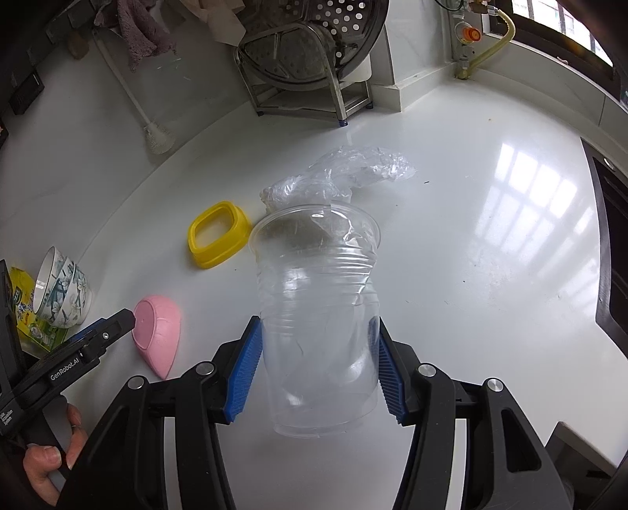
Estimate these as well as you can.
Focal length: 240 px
Estimate depth: the spot at (397, 377).
74 mm.
distance from camera to the spot at (474, 285)?
149 mm.
Please report the distance between the lens and the spot at (472, 433).
55 mm.
What's the spatial distance between the spot at (472, 433) and the spot at (265, 441)?
132 mm.
What distance is there between the spot at (474, 285) and the spot at (390, 183)?
126 mm.
how far away is the spot at (397, 377) from the spot at (428, 211)
163 mm.
